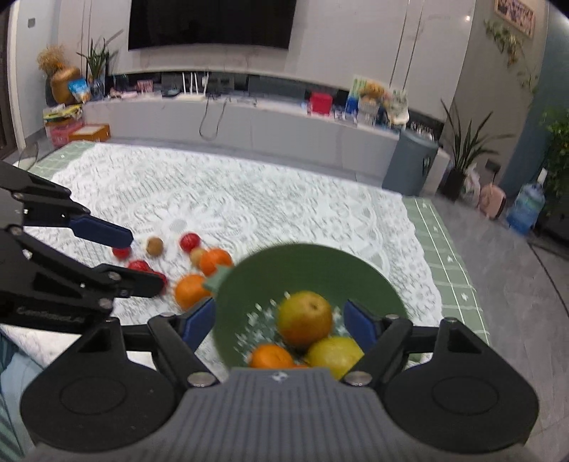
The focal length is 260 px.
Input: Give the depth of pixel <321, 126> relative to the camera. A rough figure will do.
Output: 150 cm
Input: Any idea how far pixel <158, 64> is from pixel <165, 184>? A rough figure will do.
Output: 171 cm
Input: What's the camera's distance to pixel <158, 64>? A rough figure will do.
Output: 154 cm
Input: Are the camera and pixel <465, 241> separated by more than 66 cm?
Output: yes
